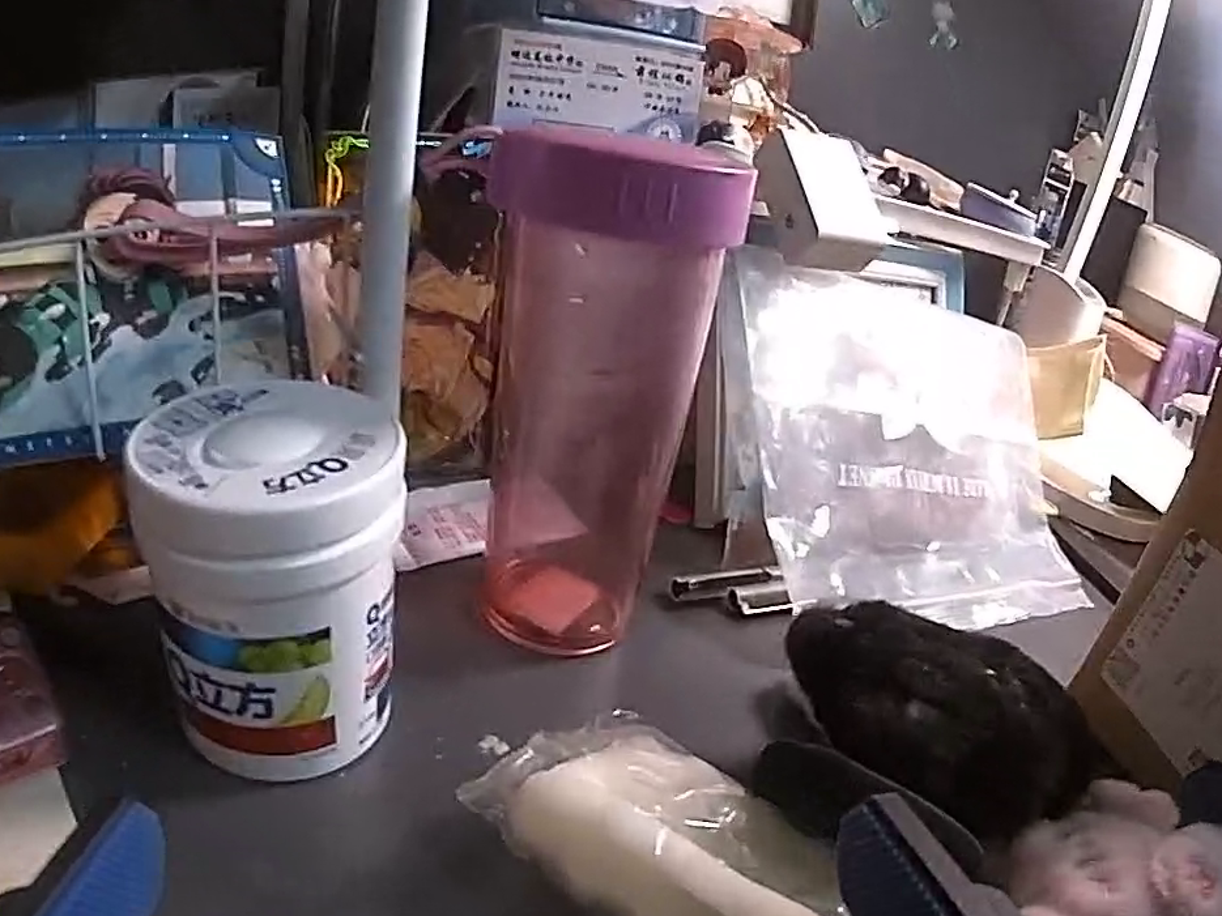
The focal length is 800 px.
### If something is placed just left of the white jar in the picture, is it on the side of the white jar that faces the pink plush?
no

### Scanning sideways across the image, starting from which edge, left or right, would the pink plush turn up later?
left

### Suppose the arm on whichever side of the frame is closer handles the white jar. Is that the left-side arm?
yes

